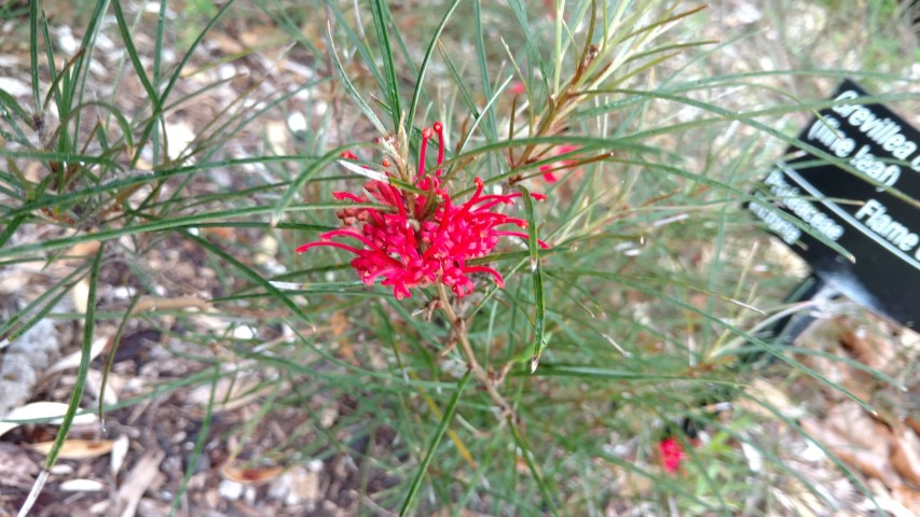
When the dried brown leaf @ [77, 448] and the narrow green leaf @ [82, 362] are compared by camera distance, the farther is the dried brown leaf.
The object referred to as the grevillea flower head @ [421, 229] is roughly 5.8 cm long.
From the narrow green leaf @ [82, 362] to the grevillea flower head @ [421, 229] it is 8.5 cm.
